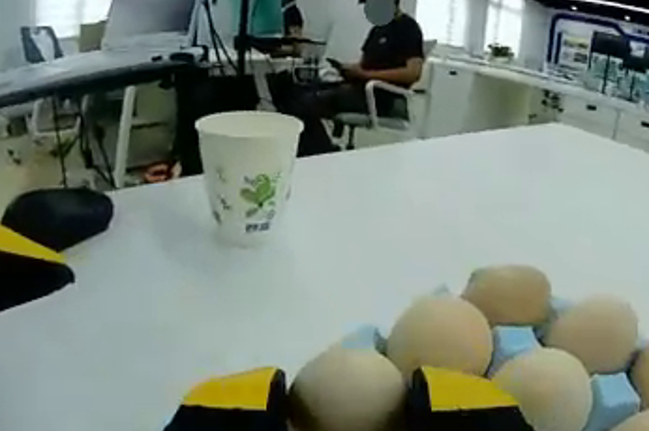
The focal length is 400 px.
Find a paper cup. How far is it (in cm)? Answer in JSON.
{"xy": [248, 148], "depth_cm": 23.2}
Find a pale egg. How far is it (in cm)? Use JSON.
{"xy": [543, 379], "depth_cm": 10.3}
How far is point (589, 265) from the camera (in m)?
0.275
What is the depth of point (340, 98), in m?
1.948
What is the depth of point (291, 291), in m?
0.226
